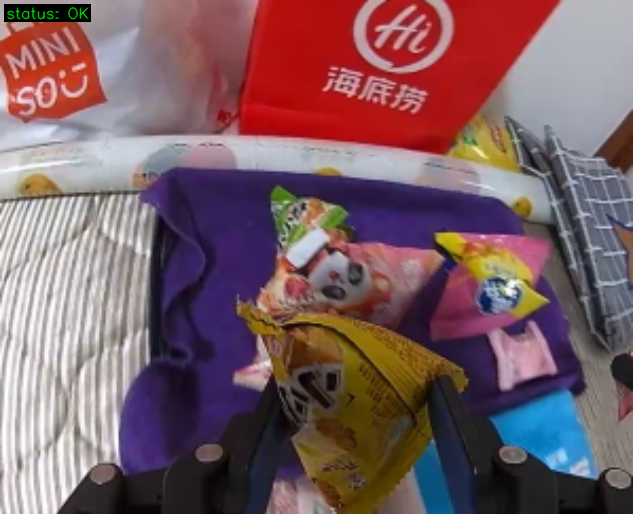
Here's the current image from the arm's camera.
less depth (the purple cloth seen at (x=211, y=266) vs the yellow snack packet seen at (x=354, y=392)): The yellow snack packet
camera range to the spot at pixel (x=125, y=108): 24 centimetres
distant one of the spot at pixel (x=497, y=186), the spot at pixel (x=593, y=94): The spot at pixel (x=593, y=94)
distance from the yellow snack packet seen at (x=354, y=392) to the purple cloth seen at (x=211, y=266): 19 centimetres
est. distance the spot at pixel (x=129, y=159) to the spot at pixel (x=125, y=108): 4 centimetres
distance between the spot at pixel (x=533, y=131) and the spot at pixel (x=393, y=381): 59 centimetres
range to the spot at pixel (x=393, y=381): 10 centimetres
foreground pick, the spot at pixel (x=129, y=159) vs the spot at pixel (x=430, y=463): The spot at pixel (x=430, y=463)
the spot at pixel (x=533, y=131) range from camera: 52 centimetres
